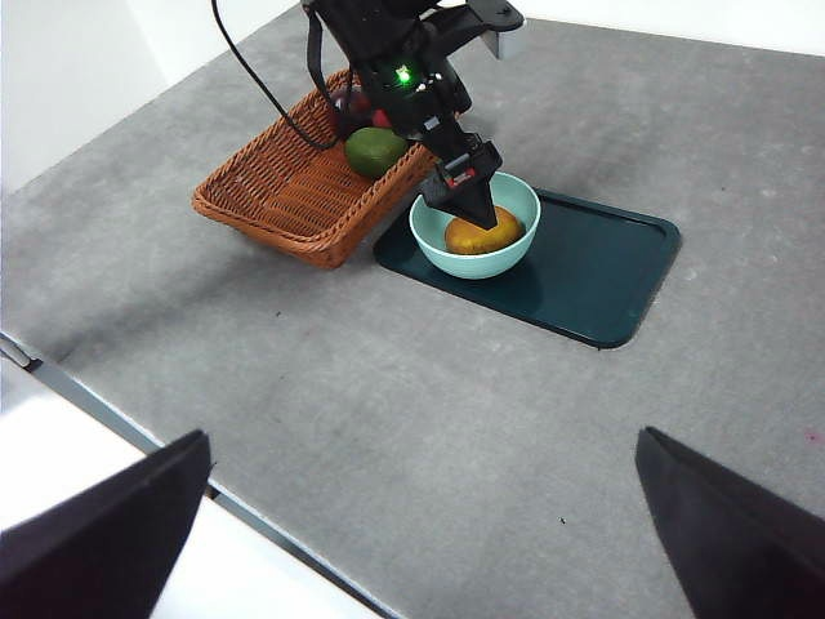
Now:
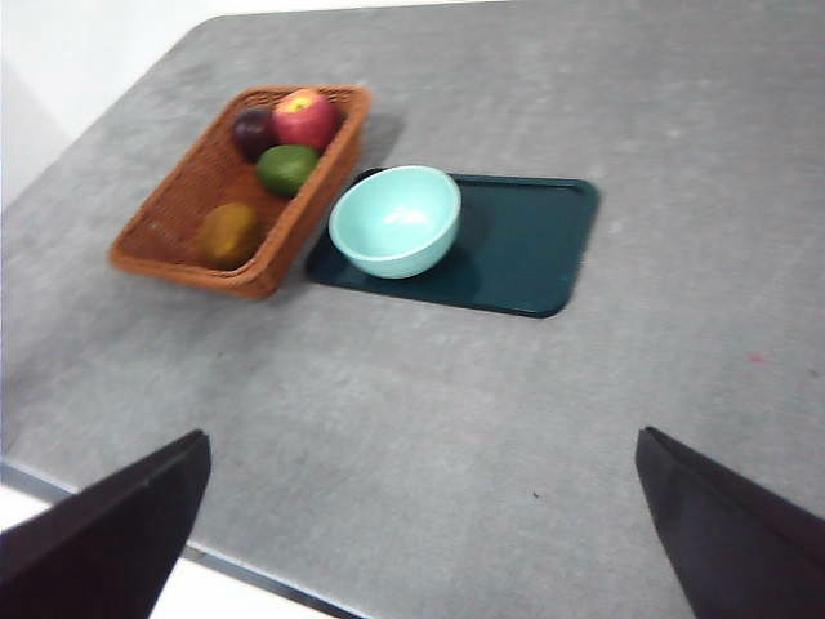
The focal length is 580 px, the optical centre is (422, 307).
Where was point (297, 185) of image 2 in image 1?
[382, 168]
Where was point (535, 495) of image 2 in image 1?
[562, 521]
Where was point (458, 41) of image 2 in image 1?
[566, 60]
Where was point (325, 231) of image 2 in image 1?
[401, 218]
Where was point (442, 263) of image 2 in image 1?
[510, 273]
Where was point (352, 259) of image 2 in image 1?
[423, 250]
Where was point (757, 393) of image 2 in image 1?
[808, 471]
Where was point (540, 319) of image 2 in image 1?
[598, 349]
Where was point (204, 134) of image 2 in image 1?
[304, 102]
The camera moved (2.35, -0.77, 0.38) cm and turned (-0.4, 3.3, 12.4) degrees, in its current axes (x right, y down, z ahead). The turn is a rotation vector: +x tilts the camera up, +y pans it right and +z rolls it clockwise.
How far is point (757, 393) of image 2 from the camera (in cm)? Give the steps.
In image 1: (808, 471)
Lens distortion: small
Corrected for the turn = (808, 471) rotated by (0.4, -3.3, -12.4) degrees = (786, 381)
Shift in x = 786 - 757 = 29 px
Pixels from centre = 786 - 422 = 364 px
Depth = (focal length * move right - pixels from centre * move ahead) / shift = (580 * 2.35 - 364 * 0.38) / 29 = (1363 - 138.32) / 29 = 1224.68 / 29 = 42.2 cm
